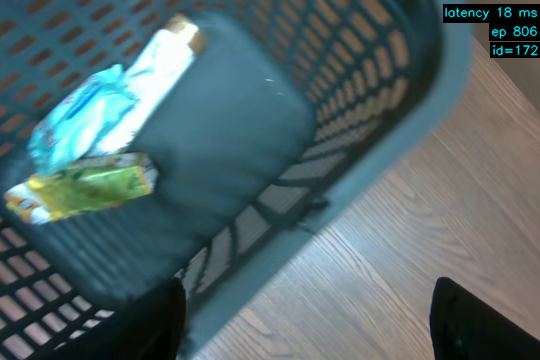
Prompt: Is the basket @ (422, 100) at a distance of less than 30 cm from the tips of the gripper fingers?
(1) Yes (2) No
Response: 1

